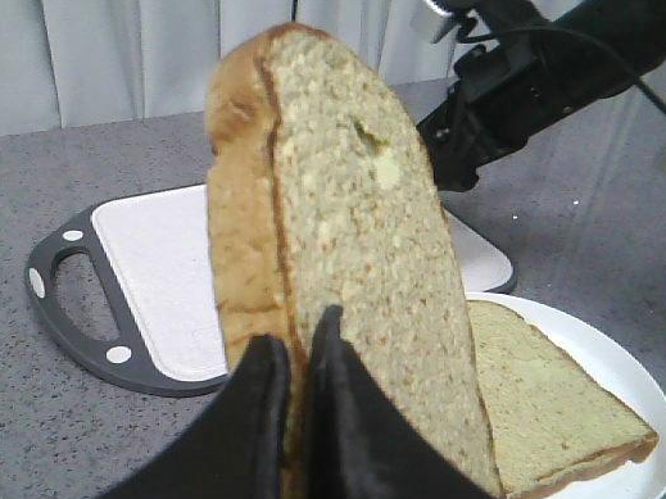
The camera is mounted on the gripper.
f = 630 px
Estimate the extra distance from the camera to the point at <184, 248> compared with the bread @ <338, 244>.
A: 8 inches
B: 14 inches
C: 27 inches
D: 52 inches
B
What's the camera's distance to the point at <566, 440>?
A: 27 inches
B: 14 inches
B
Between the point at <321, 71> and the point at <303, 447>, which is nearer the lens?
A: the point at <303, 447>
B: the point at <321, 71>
A
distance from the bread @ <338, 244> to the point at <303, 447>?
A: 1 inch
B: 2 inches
B
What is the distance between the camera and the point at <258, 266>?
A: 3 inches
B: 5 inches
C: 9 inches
B
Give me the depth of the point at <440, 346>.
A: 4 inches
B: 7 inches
B
